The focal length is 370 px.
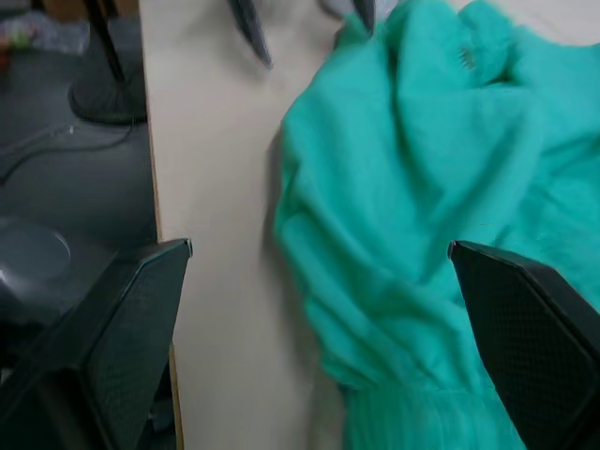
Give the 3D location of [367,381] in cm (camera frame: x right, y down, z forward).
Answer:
(2.5, 6.1, 14.0)

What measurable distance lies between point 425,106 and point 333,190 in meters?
0.081

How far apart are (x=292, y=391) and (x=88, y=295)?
10.6 centimetres

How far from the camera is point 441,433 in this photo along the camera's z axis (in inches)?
4.67

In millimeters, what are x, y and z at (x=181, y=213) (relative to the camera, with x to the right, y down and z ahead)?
(-64, -4, 201)

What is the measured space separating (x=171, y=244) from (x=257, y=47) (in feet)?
0.710

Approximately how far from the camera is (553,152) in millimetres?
211

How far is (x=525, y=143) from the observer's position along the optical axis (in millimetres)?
193

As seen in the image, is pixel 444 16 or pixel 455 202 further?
pixel 444 16

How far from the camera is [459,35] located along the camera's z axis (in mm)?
254

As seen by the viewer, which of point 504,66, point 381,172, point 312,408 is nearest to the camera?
point 312,408

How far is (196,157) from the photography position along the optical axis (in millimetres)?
229

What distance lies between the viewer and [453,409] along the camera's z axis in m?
0.123

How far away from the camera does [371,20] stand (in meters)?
0.251

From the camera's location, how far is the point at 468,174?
0.189m

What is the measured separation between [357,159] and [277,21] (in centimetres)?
21.9

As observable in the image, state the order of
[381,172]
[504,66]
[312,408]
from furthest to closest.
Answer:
[504,66], [381,172], [312,408]

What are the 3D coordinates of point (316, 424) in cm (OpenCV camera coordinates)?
(0.6, 7.8, 14.1)

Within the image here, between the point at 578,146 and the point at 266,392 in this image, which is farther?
the point at 578,146

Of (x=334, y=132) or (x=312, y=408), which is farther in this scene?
(x=334, y=132)

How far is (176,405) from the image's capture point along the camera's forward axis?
145 millimetres

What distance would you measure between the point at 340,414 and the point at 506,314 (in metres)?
0.091

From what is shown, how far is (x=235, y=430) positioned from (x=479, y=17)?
30.0 centimetres
